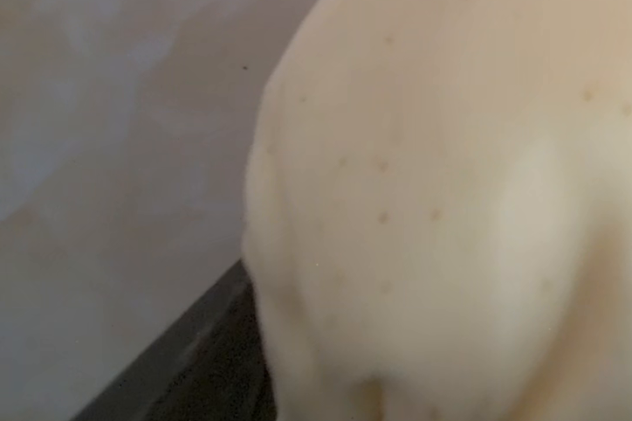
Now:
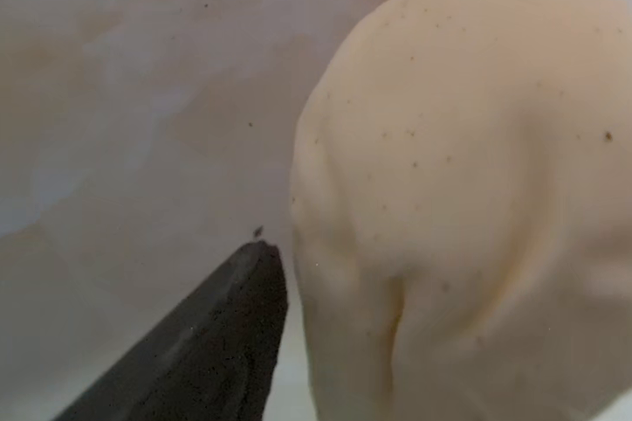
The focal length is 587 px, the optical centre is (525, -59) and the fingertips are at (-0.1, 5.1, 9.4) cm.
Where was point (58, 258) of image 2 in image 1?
[54, 244]
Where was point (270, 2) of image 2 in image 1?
out of view
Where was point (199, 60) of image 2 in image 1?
[172, 1]
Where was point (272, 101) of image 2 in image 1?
[265, 37]
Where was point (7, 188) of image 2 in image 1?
out of view
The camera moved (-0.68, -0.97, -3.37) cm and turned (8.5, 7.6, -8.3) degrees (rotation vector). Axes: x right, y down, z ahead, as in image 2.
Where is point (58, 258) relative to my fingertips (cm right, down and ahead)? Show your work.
In image 1: (54, 244)
Lens distortion: small
With the camera's turn undone = (54, 244) rotated by (-8.5, -7.6, 8.3) degrees = (-205, 321)
Disparity in x = -205 - 58 = -263 px
Pixels from centre = -205 - 525 = -730 px
Depth = (focal length * move right - pixels from centre * move ahead) / disparity = (587 * (-0.68) - (-730) * (-3.37)) / (-263) = (-399.16 - 2460.1) / (-263) = -2859.26 / (-263) = 10.9 cm
Right of the camera: about -8.7 cm
Down from the camera: about 5.5 cm
From the fingertips = (right, down, depth) - fingertips = (-8.7, 5.5, 10.9) - (-0.1, 5.1, 9.4) = (-8.6, 0.4, 1.5) cm
Would closing now pinch that exact spot? no
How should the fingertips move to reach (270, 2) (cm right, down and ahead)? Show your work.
In image 1: out of view, so can't triangulate
Depth: about 13.1 cm
Right of the camera = (x - centre x) * depth / focal length = (270 - 525) * 13.1 / 587 = -5.7 cm
Down from the camera = (y - centre y) * depth / focal length = (2 - (-59)) * 13.1 / 587 = 1.4 cm
From the fingertips = (right, down, depth) - fingertips = (-5.7, 1.4, 13.1) - (-0.1, 5.1, 9.4) = (-5.6, -3.7, 3.7) cm
Would closing now pinch that exact spot? no
